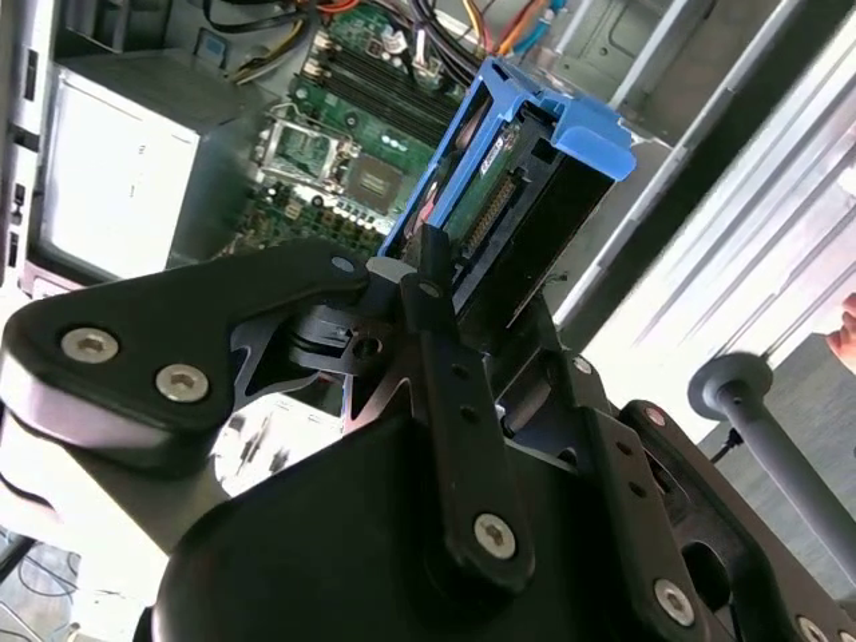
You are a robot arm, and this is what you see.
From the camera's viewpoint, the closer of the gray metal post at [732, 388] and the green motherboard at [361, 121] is the green motherboard.
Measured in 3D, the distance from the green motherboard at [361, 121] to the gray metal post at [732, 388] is 17.0 inches.
